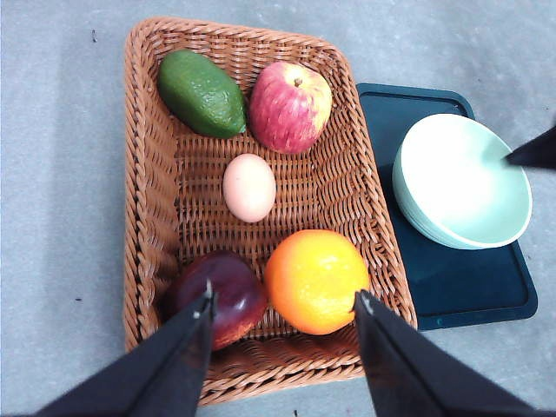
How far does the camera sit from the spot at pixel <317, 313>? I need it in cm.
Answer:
approximately 27.2 cm
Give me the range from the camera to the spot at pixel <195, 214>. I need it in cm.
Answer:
approximately 33.0 cm
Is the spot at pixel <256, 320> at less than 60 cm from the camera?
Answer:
yes
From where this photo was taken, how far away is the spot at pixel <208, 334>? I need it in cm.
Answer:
approximately 11.4 cm
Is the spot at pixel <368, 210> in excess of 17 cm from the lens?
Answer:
yes
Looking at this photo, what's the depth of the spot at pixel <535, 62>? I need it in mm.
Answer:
approximately 585 mm
